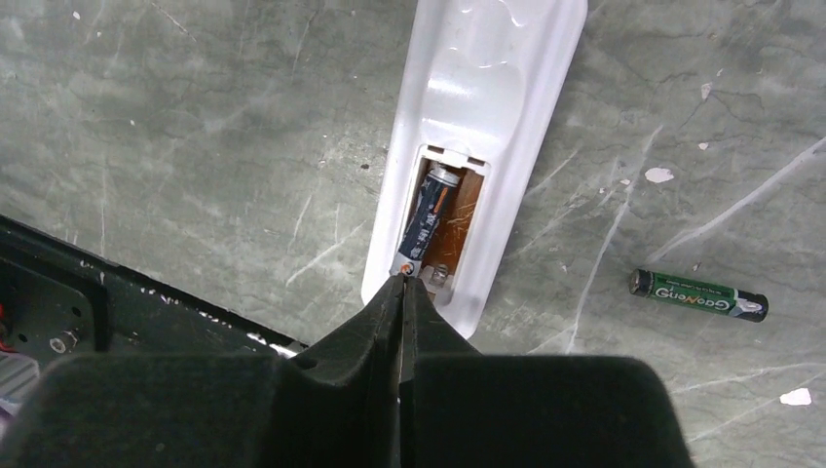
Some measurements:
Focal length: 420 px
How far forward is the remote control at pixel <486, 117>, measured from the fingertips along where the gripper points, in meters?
About 0.026 m.
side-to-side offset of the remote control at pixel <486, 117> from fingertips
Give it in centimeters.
Just about 2.5 cm to the right.
